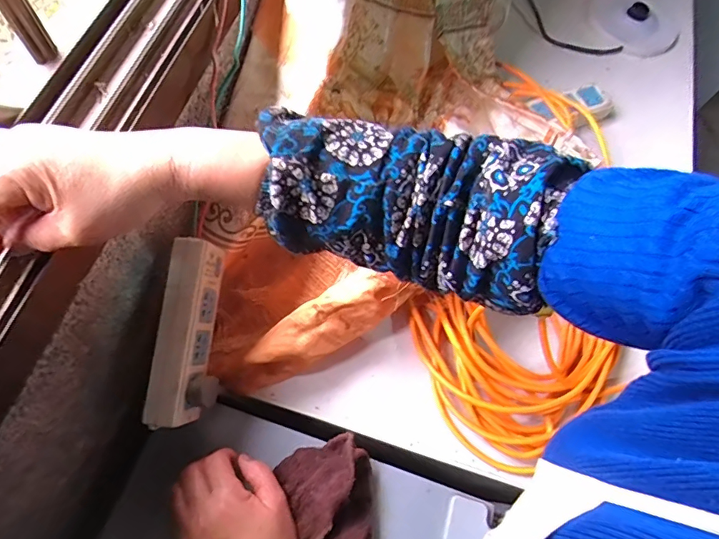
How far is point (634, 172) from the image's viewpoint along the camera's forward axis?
0.867ft

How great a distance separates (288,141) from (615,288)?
211 millimetres

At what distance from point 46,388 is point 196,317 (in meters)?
0.134

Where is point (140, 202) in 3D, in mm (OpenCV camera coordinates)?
(-135, -41, 287)

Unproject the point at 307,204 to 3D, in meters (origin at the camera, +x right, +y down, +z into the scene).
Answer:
(-0.035, -0.043, 0.311)

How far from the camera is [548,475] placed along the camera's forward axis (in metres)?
0.312

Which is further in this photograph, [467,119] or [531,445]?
[467,119]

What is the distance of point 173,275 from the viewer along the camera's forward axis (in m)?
0.447

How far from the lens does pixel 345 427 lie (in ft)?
1.672

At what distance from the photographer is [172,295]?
442 millimetres

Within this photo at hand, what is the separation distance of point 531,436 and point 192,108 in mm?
488

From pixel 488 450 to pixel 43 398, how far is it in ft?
1.391

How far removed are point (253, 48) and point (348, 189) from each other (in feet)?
1.017

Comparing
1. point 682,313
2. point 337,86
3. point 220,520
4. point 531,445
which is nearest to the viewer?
point 682,313

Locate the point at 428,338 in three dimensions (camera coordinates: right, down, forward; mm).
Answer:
(79, 79, 536)

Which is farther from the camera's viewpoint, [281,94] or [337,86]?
[337,86]

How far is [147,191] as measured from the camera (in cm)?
28.5

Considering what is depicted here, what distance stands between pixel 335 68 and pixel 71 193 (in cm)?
43.1

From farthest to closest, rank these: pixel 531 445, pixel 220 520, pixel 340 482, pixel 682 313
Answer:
1. pixel 531 445
2. pixel 340 482
3. pixel 220 520
4. pixel 682 313

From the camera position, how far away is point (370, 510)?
0.460 metres

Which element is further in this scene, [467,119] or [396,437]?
[467,119]

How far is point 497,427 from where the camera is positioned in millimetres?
499

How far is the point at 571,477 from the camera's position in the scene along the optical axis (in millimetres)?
286
